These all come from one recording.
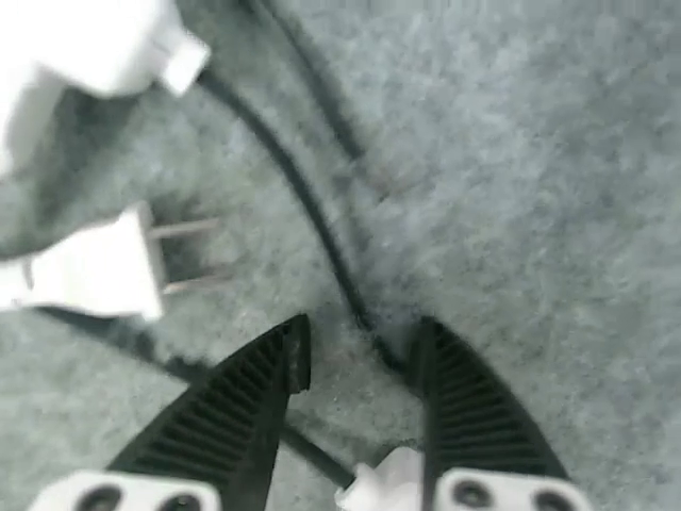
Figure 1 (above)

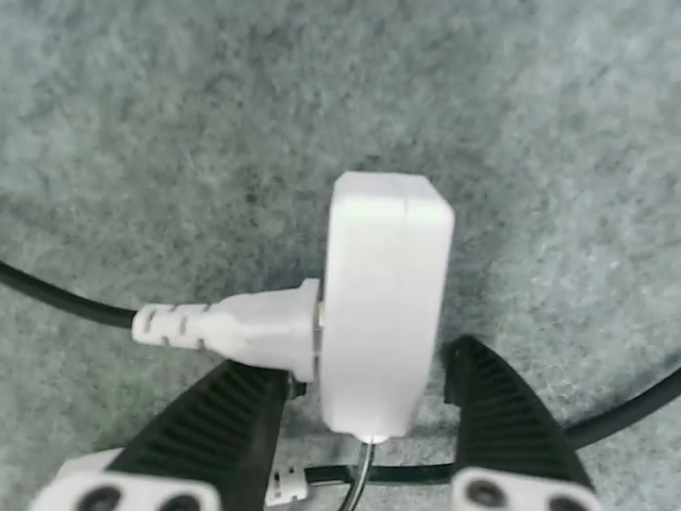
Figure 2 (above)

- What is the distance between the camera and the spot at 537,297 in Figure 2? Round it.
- From the look of it, the spot at 537,297 in Figure 2 is 16 cm from the camera.
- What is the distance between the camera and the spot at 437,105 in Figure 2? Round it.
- The distance from the camera to the spot at 437,105 in Figure 2 comes out to 14 cm.
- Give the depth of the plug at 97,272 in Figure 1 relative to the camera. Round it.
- The distance from the camera to the plug at 97,272 in Figure 1 comes out to 10 cm.
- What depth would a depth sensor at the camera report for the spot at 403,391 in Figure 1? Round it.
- The spot at 403,391 in Figure 1 is at a depth of 13 cm.
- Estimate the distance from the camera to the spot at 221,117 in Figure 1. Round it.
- The spot at 221,117 in Figure 1 has a depth from the camera of 10 cm.
